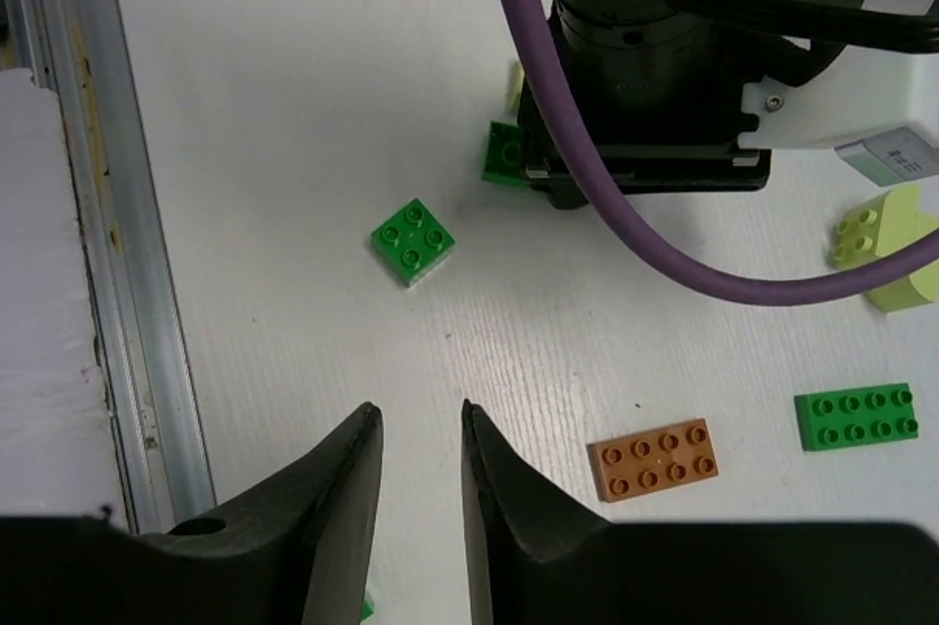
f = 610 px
### Should you shift left or right to be lined up with the orange brick at [659, 458]?
right

### Sighting down the gripper, is the small green brick at [412, 242] within 3 cm of that line? Yes or no?
no

### By how much should the gripper move forward to bring its tips level with the orange brick at [659, 458]?
7.7 cm

### After going 40 cm forward, am I still short of the small green brick at [412, 242]? Yes or no?
no

